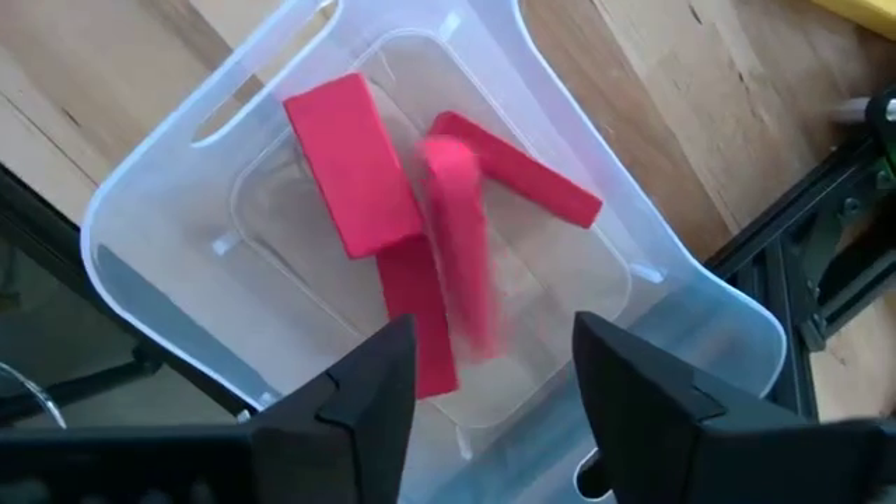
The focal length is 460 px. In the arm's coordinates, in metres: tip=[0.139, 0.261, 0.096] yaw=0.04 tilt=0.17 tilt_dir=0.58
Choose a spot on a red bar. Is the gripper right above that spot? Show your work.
Red bar: pixel (406, 261)
Spot straight below the gripper: (459, 257)
Gap right in the image ≈ -0.019 m
Gap up in the image ≈ -0.004 m
Image right, in the arm's axes = (cos(yaw), sin(yaw)) = (cos(0.04), sin(0.04)) = (0.999, 0.040)
Image up, in the arm's axes = (-sin(yaw), cos(yaw)) = (-0.040, 0.999)
Move = gap right × image right + gap up × image up = -0.019 × (0.999, 0.040) + (-0.004) × (-0.040, 0.999) = (-0.019, -0.005) m
Target = tip + move = (0.139, 0.261) + (-0.019, -0.005) = (0.120, 0.256) m
Distance to move = √((-0.019)² + (-0.005)²) = 0.01965 m
Lined up (within 0.02 m)? 0.01965 < 0.02, so yes
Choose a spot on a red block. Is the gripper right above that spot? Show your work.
Red block: pixel (333, 118)
Spot straight below the gripper: (459, 257)
Gap right in the image ≈ -0.043 m
Gap up in the image ≈ 0.050 m
Image right, in the arm's axes = (cos(yaw), sin(yaw)) = (cos(0.04), sin(0.04)) = (0.999, 0.040)
Image up, in the arm's axes = (-sin(yaw), cos(yaw)) = (-0.040, 0.999)
Move = gap right × image right + gap up × image up = -0.043 × (0.999, 0.040) + 0.050 × (-0.040, 0.999) = (-0.045, 0.048) m
Target = tip + move = (0.139, 0.261) + (-0.045, 0.048) = (0.094, 0.309) m
Distance to move = √((-0.045)² + 0.048²) = 0.066 m
Lined up (within 0.02 m)? 0.066 ≥ 0.02, so no
